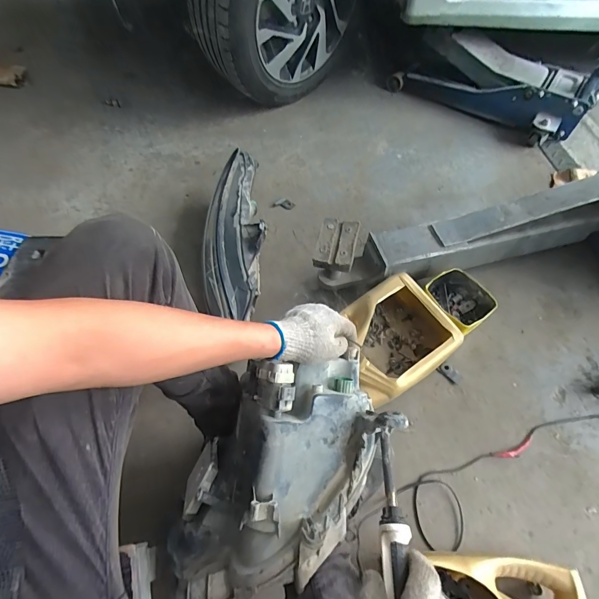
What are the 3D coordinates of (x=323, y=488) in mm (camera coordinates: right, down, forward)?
(30, 238, 453)

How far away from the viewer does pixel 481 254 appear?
2.732 ft

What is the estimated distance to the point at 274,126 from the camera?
1175 millimetres

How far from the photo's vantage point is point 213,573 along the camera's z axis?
1.551 feet

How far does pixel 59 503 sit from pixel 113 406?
8.7 cm

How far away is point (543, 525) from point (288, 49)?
1.343m

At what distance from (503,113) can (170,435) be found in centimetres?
142.7

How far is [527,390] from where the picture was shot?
75.9 centimetres

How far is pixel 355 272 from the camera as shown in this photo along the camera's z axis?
837mm

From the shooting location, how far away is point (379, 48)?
1.219 meters

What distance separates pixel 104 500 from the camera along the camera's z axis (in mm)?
337

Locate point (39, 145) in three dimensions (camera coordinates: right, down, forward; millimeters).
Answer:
(-846, -503, 1127)

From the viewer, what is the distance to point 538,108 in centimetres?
113.0

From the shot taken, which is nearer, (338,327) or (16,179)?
(338,327)

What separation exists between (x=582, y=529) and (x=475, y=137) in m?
1.147

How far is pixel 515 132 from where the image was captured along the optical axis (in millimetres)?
1210

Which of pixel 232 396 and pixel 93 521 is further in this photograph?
pixel 232 396

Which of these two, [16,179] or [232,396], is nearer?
[232,396]

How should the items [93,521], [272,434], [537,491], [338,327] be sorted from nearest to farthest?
[93,521] < [272,434] < [338,327] < [537,491]

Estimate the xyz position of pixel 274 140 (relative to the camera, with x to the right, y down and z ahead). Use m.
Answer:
(-0.084, -0.539, 1.158)

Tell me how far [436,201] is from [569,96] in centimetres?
56.6

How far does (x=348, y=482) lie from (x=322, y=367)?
144mm

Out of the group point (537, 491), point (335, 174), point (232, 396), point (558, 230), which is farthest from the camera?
point (335, 174)
